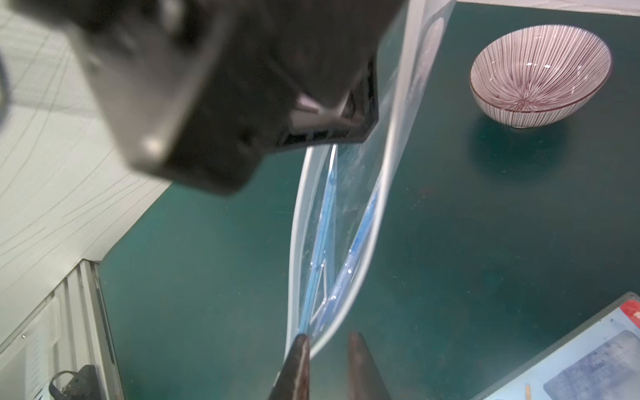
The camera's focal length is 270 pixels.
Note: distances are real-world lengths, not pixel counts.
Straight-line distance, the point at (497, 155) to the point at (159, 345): 18.7 inches.
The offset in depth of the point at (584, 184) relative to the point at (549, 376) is 2.0 inches.
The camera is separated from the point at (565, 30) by 10.9 inches.
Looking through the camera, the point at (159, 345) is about 14.5 inches away.
